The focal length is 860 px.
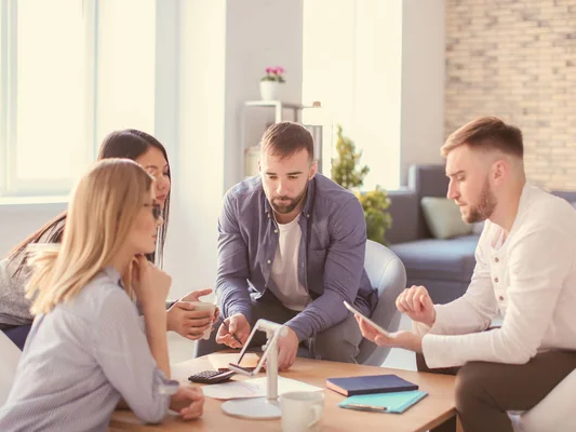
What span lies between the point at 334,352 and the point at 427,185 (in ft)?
16.9

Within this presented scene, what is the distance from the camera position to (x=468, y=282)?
259 inches

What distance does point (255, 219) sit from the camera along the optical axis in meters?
3.30

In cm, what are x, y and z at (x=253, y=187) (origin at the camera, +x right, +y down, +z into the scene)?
(-13, -11, 334)

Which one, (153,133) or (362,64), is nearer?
(153,133)

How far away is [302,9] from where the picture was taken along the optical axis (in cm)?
641

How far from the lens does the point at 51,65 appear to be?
17.2 ft

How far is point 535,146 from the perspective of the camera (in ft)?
29.0

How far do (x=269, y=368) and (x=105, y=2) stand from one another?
3974mm

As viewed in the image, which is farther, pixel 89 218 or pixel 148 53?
pixel 148 53

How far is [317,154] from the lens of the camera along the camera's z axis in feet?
20.2

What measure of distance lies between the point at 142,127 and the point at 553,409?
3992 mm

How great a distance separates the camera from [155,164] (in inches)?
107

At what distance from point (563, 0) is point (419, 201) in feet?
8.72

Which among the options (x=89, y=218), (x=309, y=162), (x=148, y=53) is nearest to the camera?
(x=89, y=218)

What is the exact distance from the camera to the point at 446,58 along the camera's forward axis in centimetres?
925

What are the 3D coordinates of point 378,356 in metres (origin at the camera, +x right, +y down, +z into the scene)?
(0.35, 0.54, 3.31)

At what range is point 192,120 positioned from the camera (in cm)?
577

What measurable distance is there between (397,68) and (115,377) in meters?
6.89

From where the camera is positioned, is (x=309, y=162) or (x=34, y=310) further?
(x=309, y=162)

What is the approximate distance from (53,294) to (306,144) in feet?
4.48

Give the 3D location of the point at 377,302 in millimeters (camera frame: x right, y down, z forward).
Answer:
(341, 331, 3275)

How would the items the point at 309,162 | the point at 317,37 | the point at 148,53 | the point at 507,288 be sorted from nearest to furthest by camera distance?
the point at 507,288 → the point at 309,162 → the point at 148,53 → the point at 317,37
